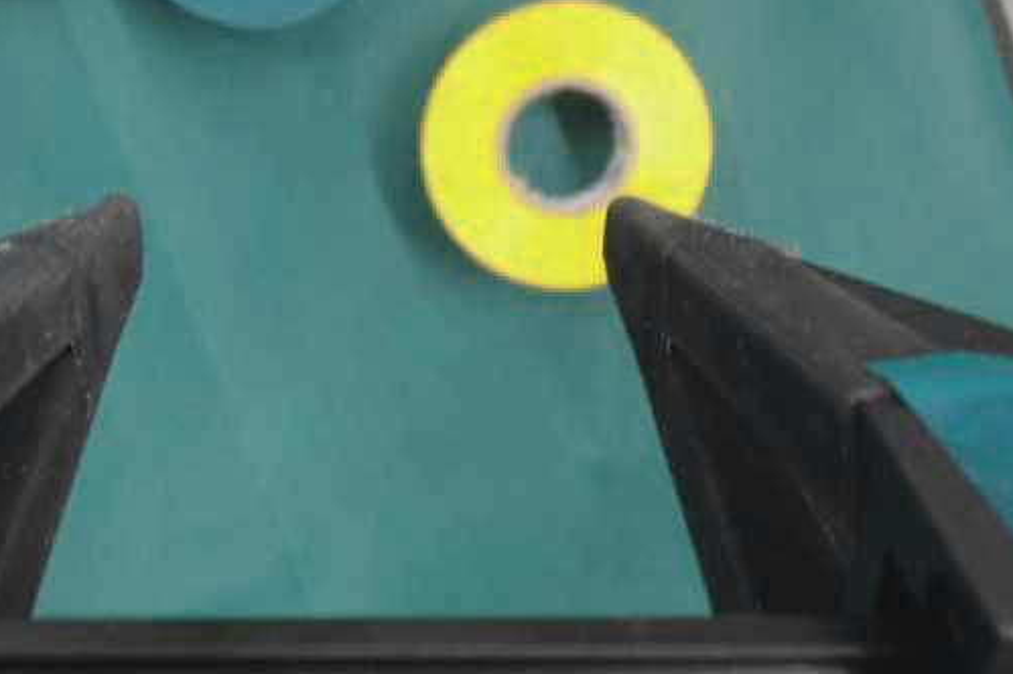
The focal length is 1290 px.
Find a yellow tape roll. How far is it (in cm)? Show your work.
Pixel: (553, 45)
Endpoints: (449, 232), (676, 47)
Size in pixels = sqrt((676 - 449)^2 + (232 - 47)^2) = 293 px
Real size: about 7.5 cm
Distance from the camera = focal length * real size / size in pixels = 1290 * 7.5 / 293 = 33.0 cm
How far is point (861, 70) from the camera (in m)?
0.35
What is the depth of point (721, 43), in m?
0.35
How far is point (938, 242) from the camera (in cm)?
35.2
